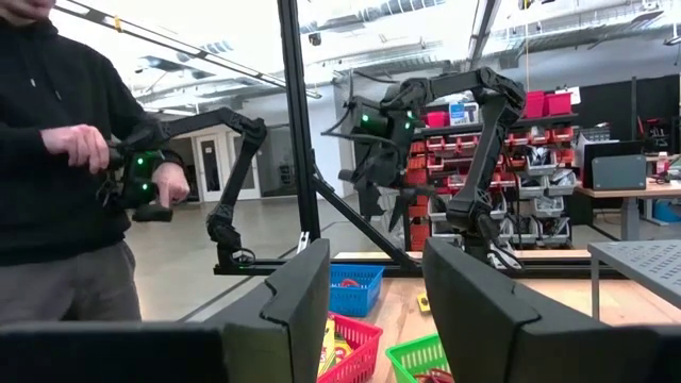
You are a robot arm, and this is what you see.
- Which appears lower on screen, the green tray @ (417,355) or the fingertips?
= the green tray @ (417,355)
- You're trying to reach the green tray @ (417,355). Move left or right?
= right
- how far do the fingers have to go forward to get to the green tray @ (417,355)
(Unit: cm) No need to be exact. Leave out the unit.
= 21
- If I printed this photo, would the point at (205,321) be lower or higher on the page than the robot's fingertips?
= lower
